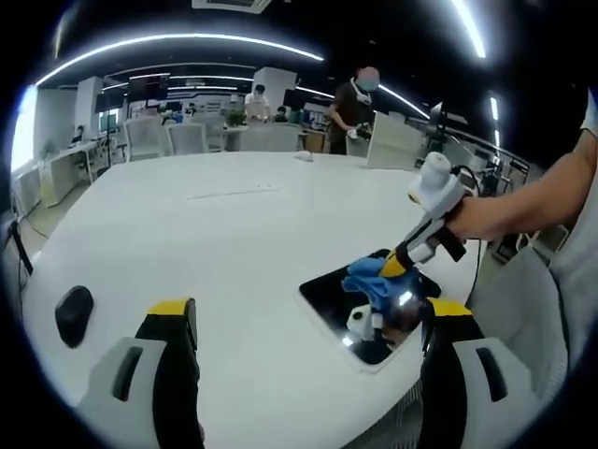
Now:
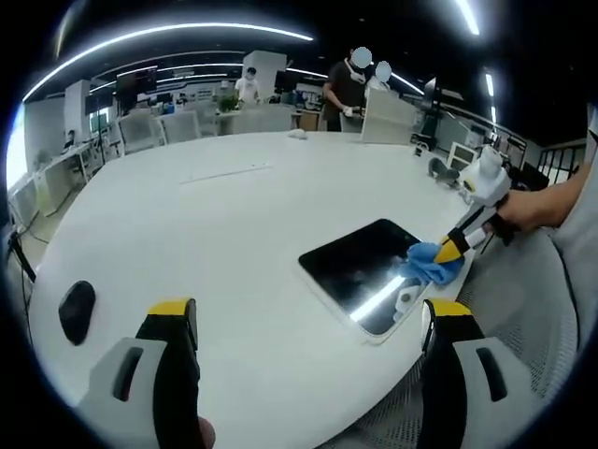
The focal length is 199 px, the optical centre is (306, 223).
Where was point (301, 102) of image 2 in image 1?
[307, 122]
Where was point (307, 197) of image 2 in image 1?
[311, 224]
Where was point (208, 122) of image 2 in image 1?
[216, 135]
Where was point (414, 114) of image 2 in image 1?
[419, 139]
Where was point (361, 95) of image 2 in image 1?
[366, 117]
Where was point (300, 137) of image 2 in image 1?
[306, 159]
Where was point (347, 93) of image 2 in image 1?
[352, 114]
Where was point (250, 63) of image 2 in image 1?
[261, 79]
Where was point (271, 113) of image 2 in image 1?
[278, 132]
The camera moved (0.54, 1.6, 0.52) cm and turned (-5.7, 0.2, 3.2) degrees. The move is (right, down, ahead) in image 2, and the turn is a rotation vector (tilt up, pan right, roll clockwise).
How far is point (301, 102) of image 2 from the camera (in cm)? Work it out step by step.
Match in image 1: (307, 122)
Lens distortion: too large to triangulate
Depth: about 444.8 cm
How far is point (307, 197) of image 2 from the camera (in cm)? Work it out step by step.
Match in image 1: (311, 224)
Lens distortion: small
Without the rotation = (311, 224) rotated by (5.7, -0.2, -3.2) degrees = (310, 204)
Parallax in y = 204 - 197 = 7 px, too small to triangulate
Depth: about 49.2 cm
